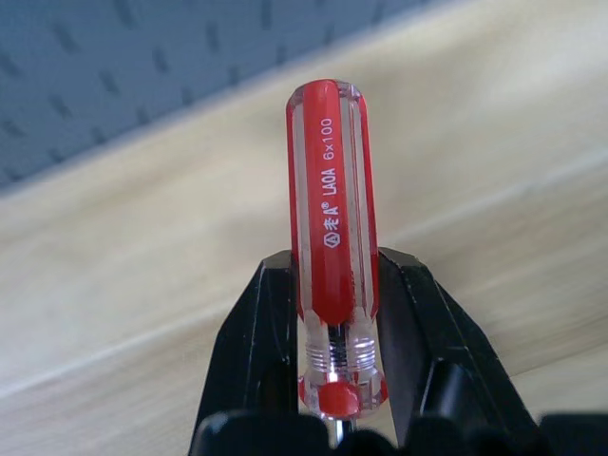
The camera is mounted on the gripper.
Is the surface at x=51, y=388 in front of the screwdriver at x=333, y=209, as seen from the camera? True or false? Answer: False
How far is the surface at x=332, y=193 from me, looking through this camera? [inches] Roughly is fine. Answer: 4 inches
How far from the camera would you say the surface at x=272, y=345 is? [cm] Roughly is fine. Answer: 7 centimeters
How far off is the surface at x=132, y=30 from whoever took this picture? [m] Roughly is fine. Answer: 0.14 meters
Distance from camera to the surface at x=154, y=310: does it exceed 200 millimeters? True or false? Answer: False
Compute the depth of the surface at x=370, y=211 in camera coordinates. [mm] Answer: 98 millimeters
